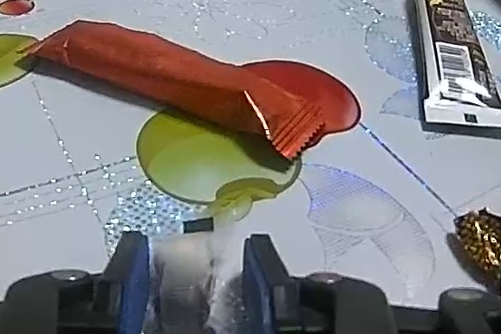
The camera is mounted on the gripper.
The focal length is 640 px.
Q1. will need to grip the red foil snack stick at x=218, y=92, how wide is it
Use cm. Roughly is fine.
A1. 2

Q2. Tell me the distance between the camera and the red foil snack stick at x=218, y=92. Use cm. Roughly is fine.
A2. 22

